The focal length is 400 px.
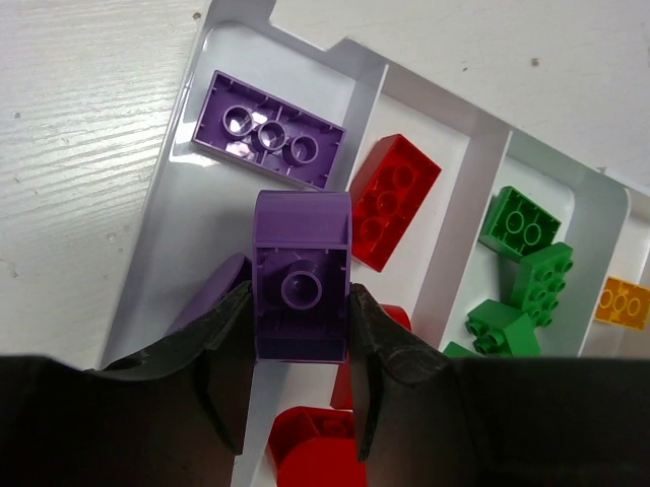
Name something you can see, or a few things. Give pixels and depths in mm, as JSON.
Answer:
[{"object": "flat purple lego", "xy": [266, 128], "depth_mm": 180}, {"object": "white tray", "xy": [153, 238], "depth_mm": 186}]

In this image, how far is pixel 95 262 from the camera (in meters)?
0.18

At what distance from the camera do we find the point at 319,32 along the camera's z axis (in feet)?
0.66

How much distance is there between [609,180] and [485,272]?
89 mm

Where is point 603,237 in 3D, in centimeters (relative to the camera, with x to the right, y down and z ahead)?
(18.2, -0.6, 25.1)

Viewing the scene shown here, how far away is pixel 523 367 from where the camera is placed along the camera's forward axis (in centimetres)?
3.3

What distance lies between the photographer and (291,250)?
0.446 ft

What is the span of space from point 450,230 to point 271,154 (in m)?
0.12

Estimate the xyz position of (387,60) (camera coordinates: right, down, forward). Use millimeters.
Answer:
(32, -85, 180)

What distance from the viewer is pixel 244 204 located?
0.20 meters

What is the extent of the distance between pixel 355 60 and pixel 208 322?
146 mm

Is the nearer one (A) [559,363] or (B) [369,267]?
(A) [559,363]

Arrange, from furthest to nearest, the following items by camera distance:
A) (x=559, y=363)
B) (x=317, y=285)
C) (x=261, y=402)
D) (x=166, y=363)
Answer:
(x=261, y=402) → (x=317, y=285) → (x=166, y=363) → (x=559, y=363)

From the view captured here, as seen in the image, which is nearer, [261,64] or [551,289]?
[261,64]

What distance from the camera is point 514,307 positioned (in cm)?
24.9

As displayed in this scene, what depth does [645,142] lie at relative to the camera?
0.30 metres

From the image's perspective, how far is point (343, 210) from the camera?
5.26 inches

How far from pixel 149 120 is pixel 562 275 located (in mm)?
245
